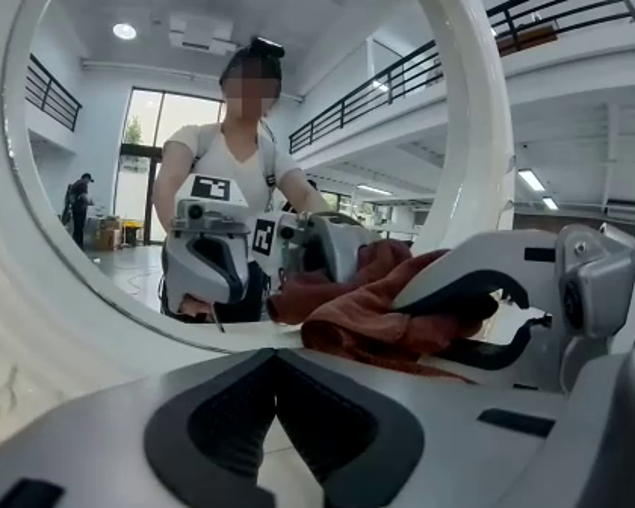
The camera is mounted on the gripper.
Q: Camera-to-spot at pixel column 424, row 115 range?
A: 2.40m
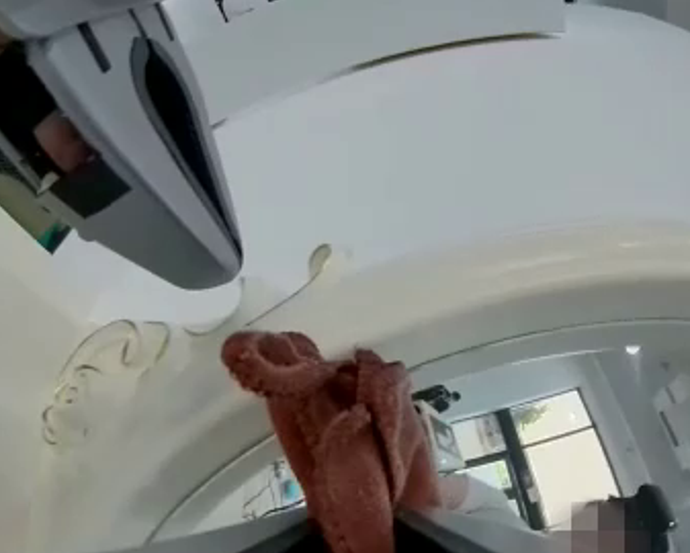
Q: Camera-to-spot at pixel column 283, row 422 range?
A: 0.09m
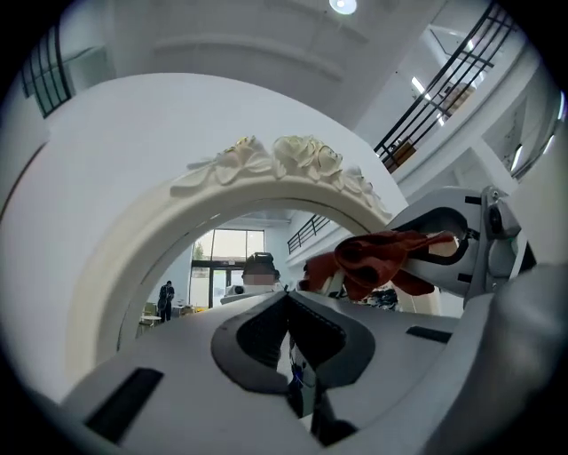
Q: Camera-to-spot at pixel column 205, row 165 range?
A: 0.11m
